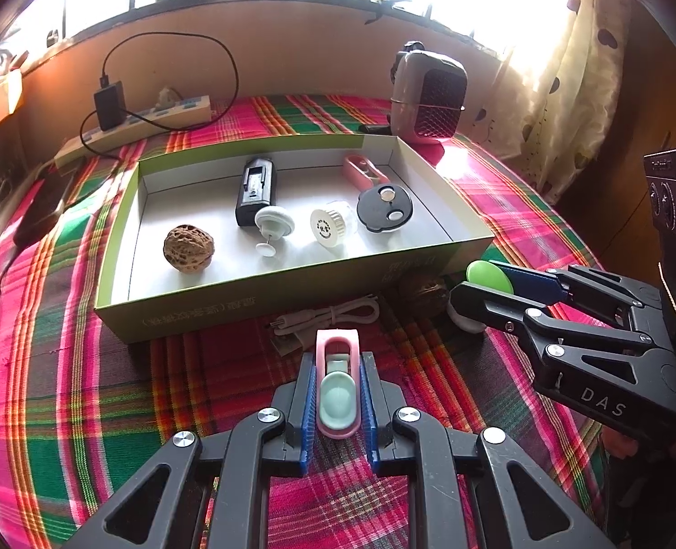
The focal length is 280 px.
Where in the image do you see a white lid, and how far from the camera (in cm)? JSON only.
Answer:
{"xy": [332, 224], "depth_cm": 16.7}

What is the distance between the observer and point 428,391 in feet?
0.434

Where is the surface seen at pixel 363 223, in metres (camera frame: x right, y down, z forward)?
(0.018, -0.037, 0.198)

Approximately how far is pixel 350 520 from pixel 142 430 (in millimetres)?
105

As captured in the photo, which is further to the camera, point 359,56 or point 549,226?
point 359,56

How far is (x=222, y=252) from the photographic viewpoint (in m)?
0.168

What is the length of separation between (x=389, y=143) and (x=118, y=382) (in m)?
0.290

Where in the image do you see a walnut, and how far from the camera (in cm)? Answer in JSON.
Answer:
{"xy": [188, 249], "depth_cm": 13.6}

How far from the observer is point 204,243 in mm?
142

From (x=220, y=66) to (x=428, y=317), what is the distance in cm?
49.5

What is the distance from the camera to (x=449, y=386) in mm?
135

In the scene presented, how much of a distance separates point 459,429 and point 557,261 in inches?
9.16

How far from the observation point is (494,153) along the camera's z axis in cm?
63.1

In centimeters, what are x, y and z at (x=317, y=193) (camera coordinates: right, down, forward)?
(-1.6, -6.7, 22.2)

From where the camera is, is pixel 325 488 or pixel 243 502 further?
pixel 325 488

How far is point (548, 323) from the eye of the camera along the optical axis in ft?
0.299

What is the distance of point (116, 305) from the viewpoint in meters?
0.095

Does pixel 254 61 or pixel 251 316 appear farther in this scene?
pixel 254 61

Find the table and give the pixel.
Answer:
(55,390)

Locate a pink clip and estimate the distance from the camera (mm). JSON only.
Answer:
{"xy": [364, 169], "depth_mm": 236}

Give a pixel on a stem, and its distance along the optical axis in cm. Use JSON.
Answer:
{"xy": [272, 224], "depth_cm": 16.6}

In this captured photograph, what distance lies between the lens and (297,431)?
7.1 centimetres

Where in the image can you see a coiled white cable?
(332, 320)
